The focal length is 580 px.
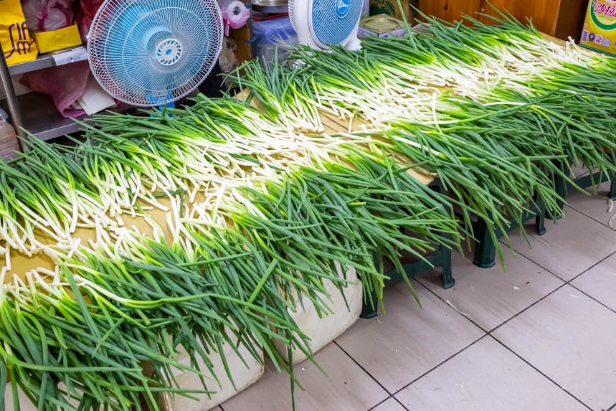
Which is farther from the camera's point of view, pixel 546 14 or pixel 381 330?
pixel 546 14

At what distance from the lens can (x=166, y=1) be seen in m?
2.00

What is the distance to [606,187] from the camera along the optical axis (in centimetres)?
255

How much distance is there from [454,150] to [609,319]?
89 cm

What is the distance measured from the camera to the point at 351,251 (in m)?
1.21

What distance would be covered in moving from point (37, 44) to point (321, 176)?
5.06ft

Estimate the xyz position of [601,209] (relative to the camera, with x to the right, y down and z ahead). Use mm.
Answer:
(1247, 15, 2423)

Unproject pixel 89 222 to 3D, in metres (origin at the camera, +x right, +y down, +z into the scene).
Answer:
(-0.48, 0.04, 1.29)

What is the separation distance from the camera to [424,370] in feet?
5.68

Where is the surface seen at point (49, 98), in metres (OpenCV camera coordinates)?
(-1.21, -0.50, 2.76)

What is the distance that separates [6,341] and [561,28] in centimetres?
237

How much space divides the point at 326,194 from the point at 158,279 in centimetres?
42

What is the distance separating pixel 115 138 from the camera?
154 centimetres

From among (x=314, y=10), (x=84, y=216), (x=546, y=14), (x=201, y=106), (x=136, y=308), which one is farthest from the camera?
(x=546, y=14)

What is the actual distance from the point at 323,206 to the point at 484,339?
86 centimetres

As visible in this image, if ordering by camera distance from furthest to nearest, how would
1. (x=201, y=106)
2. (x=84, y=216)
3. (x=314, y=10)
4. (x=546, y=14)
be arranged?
1. (x=546, y=14)
2. (x=314, y=10)
3. (x=201, y=106)
4. (x=84, y=216)

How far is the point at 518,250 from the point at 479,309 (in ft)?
1.33

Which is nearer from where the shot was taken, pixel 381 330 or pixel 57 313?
pixel 57 313

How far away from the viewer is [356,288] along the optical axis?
5.96ft

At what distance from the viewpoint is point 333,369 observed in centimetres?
174

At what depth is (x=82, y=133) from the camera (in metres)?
2.76

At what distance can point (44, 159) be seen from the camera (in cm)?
150

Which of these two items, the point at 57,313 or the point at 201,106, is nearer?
the point at 57,313
